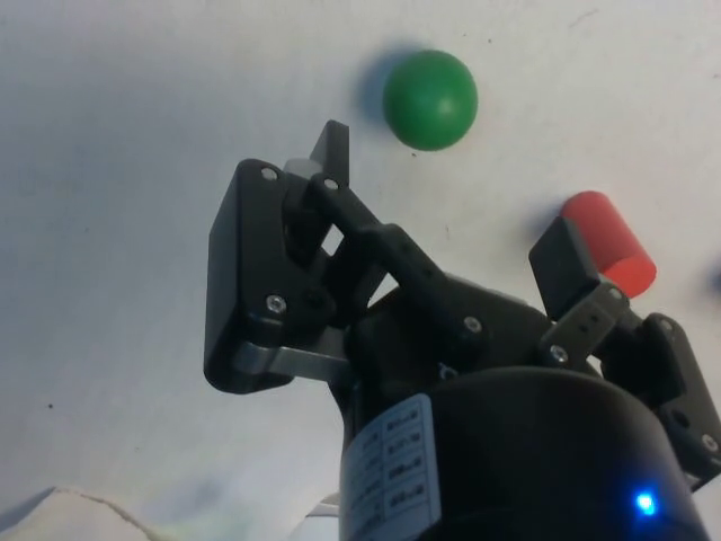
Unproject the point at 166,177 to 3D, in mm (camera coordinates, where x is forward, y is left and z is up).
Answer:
(353, 101, 54)

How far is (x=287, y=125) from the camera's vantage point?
0.341 metres

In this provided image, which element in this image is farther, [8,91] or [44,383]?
[44,383]

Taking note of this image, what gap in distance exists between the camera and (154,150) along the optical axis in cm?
34.3

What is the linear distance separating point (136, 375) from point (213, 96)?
0.198 metres

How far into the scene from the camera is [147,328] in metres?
0.414

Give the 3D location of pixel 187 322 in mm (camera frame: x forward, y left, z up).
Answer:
(414, 106, -24)

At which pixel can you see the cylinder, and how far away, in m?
(612, 238), 0.350 m

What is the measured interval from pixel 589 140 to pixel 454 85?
0.345 ft

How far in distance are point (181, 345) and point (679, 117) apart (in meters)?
0.310

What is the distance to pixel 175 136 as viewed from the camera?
339mm

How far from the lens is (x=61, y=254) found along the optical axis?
375 mm

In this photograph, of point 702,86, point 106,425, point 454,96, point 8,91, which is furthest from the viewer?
point 106,425

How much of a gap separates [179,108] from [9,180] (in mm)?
96

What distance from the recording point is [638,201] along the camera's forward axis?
1.283 ft

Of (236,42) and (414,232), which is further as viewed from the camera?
(414,232)

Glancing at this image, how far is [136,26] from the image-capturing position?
305 millimetres

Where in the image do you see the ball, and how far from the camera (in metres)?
(429,98), 0.295 metres

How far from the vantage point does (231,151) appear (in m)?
0.347
